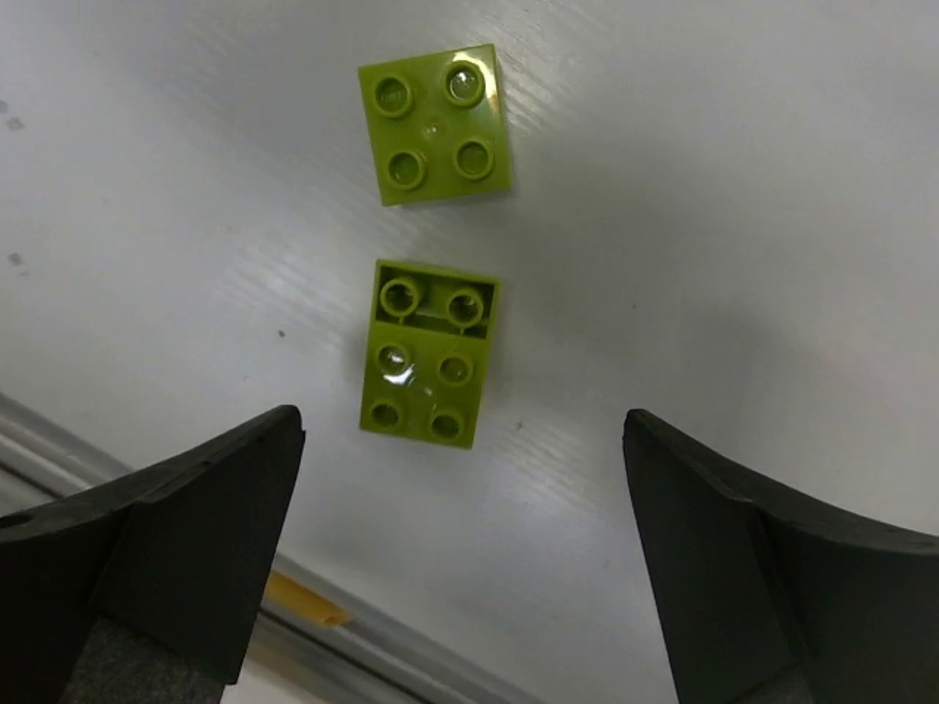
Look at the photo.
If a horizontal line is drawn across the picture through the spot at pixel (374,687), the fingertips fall above it.
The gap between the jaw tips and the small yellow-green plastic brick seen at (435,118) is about 7.4 cm.
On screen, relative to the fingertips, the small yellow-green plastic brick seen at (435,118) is higher.
